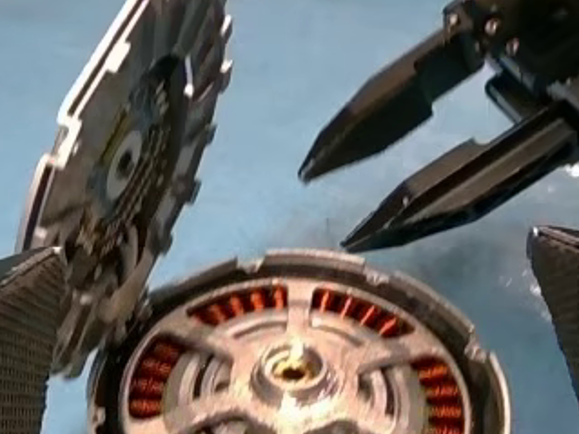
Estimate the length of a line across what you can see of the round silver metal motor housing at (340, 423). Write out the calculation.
Physical size ~ 8.7 cm
Edges: (89, 423), (509, 423)
Size in pixels = 509 - 89 = 420 px
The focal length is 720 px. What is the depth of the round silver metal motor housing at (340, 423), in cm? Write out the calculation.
Distance = focal length * physical size / size in pixels = 720 * 8.7 / 420 = 14.9 cm
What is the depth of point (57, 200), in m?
0.116
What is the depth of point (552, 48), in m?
0.197
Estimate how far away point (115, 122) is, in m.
0.129
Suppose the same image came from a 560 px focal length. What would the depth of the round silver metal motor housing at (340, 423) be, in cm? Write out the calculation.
Distance = focal length * physical size / size in pixels = 560 * 8.7 / 420 = 11.6 cm
